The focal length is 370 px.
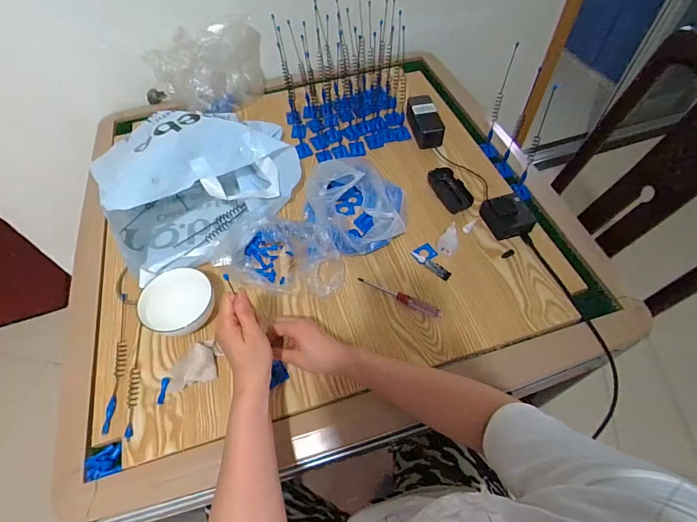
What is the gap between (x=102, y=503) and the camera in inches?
19.69

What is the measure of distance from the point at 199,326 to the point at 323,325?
191mm

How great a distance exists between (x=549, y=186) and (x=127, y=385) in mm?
1076

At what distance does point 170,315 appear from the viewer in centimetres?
58.0

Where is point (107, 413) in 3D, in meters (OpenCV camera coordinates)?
(-0.351, 0.223, 0.547)

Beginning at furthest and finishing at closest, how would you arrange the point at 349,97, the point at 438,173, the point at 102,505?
the point at 349,97 > the point at 438,173 > the point at 102,505

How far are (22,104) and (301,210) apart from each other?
3.099ft

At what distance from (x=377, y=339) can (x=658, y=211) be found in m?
0.566

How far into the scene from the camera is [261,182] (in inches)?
29.59

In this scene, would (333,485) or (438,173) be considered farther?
(333,485)

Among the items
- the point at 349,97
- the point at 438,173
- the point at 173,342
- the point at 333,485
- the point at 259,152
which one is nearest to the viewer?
the point at 173,342

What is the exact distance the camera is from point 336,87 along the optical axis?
896mm

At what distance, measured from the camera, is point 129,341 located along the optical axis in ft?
1.991

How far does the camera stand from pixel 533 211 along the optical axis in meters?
0.671

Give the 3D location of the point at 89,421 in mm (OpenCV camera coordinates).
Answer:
(-378, 235, 548)

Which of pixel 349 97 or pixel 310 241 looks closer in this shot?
pixel 310 241

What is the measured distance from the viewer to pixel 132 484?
509 mm

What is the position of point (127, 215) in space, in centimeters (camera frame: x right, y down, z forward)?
(-43.0, -8.8, 72.8)

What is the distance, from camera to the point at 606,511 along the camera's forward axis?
0.793 feet

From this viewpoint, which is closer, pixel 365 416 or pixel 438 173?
pixel 365 416

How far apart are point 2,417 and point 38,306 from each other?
43.6cm

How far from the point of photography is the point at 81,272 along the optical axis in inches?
27.52

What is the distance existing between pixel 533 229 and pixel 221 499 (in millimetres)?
634
